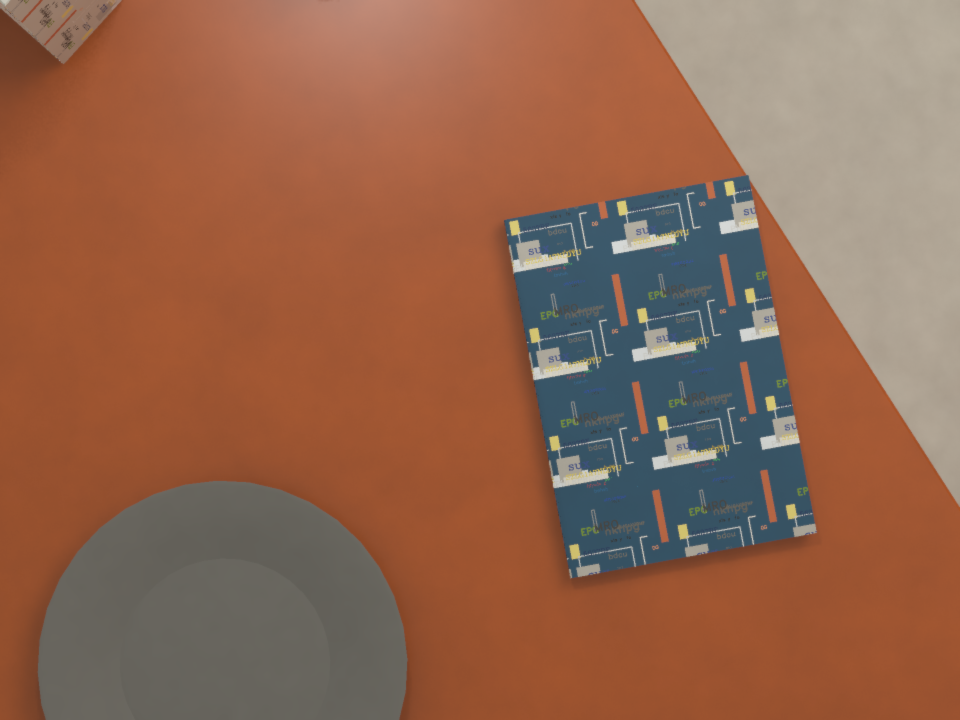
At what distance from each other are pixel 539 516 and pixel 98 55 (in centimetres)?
42.4

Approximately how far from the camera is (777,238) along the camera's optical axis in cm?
169.1

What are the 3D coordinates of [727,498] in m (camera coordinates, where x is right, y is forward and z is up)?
(0.162, 1.672, -0.091)

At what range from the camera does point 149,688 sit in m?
1.673

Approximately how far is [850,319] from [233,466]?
3.035 feet

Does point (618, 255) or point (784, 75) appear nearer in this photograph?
point (618, 255)

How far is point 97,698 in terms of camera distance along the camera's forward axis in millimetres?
1667

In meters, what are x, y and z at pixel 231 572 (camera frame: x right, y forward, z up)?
(-0.163, 1.677, -0.140)

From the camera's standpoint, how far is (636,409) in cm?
167.5

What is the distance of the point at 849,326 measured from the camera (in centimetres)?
244.3

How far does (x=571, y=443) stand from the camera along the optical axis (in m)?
1.674

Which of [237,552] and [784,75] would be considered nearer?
[237,552]

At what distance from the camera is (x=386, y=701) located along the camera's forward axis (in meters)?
1.659

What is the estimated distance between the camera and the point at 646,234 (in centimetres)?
168.0

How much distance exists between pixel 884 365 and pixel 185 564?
0.968 metres

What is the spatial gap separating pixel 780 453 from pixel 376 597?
28.1cm

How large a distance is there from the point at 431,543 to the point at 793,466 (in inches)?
9.58

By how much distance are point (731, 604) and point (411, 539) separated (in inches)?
8.47

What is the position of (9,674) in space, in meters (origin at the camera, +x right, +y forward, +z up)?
(-0.310, 1.678, -0.207)

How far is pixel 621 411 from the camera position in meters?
1.675
